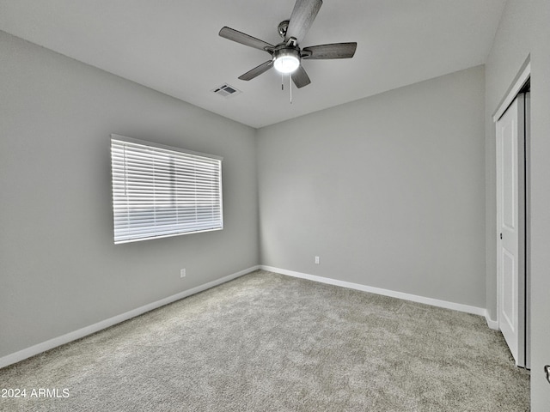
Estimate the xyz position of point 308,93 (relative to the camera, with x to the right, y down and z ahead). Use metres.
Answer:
(0.44, -1.50, 3.12)

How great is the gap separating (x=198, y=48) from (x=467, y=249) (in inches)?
139

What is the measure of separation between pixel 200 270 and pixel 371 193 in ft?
8.91

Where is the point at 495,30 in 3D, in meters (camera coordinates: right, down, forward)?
(1.89, -1.51, 2.01)

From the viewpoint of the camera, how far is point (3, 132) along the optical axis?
6.30ft

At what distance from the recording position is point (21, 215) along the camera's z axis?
2.01 metres

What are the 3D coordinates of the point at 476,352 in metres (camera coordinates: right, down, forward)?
(1.68, 1.22, 1.96)

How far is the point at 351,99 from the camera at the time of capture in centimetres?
331

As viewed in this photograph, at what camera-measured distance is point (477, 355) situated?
6.27ft

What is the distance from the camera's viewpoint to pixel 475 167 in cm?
257

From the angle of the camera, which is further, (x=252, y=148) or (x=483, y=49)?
(x=252, y=148)

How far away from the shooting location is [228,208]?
397 cm

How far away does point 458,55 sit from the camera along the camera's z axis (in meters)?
2.34

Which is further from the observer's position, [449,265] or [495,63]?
[449,265]

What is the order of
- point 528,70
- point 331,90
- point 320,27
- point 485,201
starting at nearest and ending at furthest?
point 528,70
point 320,27
point 485,201
point 331,90

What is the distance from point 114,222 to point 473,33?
12.9 feet

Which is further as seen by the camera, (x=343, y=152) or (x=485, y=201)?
(x=343, y=152)

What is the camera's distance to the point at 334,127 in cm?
356

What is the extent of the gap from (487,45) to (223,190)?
3.55 meters

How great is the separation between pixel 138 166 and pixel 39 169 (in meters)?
0.86

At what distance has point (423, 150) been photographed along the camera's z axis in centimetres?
286

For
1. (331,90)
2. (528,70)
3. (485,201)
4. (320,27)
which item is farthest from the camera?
(331,90)

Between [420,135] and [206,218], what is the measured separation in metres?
3.14
